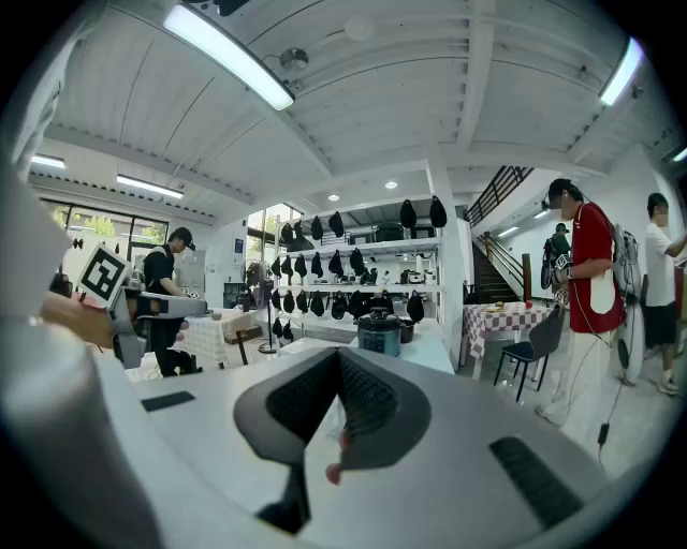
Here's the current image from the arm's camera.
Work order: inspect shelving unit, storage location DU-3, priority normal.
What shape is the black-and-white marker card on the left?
The marker card is square.
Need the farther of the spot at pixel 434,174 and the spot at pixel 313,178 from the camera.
spot at pixel 313,178
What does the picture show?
A fisheye view past gripper jaws into a bright white room with shelves of hanging black items, tables, a staircase and several people.
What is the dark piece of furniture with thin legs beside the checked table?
A chair
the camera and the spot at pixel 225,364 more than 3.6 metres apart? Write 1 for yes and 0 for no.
0
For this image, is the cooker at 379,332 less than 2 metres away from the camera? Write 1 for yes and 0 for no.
1
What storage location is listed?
DU-3
